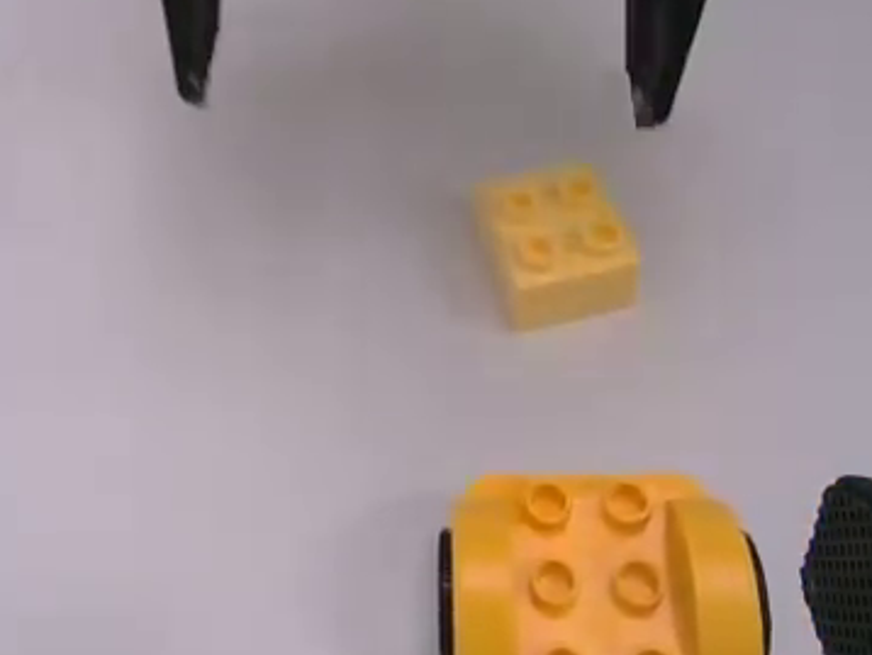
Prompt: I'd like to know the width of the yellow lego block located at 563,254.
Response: About 3.3cm.

